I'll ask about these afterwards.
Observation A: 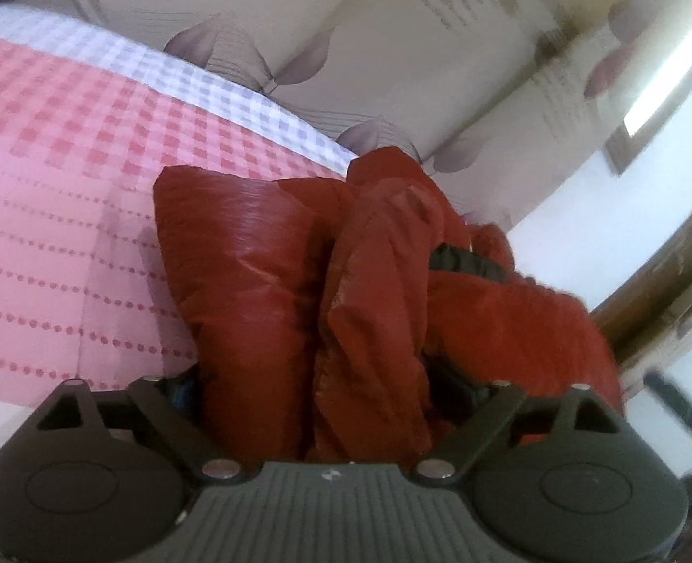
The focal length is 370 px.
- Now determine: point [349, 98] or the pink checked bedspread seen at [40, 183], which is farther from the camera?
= point [349, 98]
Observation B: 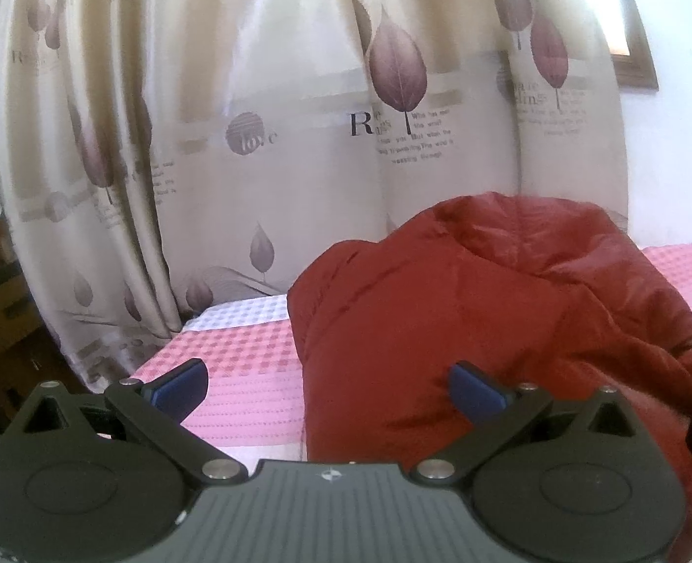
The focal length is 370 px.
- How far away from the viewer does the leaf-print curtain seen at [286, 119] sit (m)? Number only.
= 0.570
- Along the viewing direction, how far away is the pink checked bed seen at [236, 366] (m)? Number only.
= 0.490
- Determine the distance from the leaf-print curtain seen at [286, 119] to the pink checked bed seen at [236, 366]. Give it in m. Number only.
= 0.400
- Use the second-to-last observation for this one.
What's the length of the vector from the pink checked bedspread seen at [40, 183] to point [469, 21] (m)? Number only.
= 0.433
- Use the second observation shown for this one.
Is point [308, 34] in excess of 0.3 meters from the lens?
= Yes.
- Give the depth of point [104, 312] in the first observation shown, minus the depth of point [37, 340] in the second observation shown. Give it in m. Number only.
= -0.544
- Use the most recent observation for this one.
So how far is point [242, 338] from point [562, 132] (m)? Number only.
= 0.621
